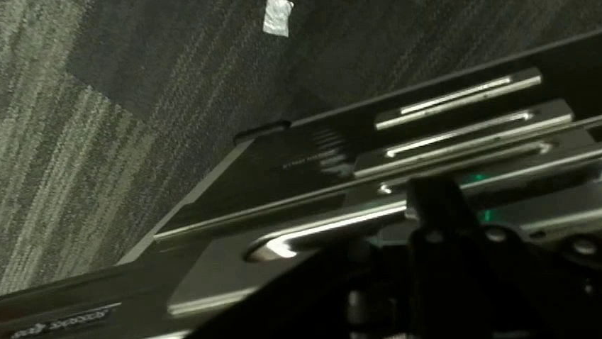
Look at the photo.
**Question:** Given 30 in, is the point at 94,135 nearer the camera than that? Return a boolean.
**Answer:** False

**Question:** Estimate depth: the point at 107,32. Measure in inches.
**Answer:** Approx. 44.9 in.

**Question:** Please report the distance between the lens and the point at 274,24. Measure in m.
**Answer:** Approx. 1.051 m.

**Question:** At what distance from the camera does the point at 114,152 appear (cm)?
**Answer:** Approx. 125.6 cm.

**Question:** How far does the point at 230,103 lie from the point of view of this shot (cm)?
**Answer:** Approx. 113.9 cm.

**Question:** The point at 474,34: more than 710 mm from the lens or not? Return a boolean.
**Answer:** True

